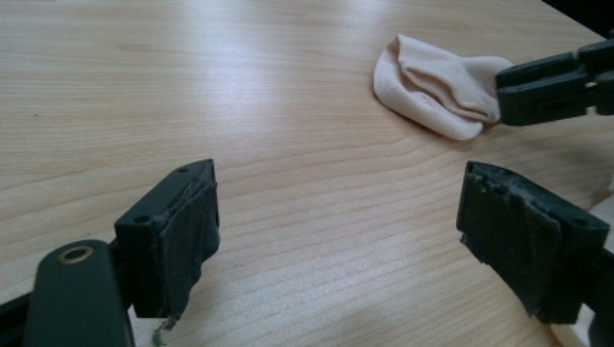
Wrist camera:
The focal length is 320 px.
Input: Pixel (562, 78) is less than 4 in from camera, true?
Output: no
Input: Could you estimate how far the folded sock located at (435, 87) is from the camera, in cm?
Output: 21.3
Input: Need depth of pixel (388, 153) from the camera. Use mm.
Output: 176
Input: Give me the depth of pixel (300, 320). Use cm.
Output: 10.8
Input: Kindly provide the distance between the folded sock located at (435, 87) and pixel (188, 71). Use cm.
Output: 15.9
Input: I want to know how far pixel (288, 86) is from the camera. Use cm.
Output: 19.5
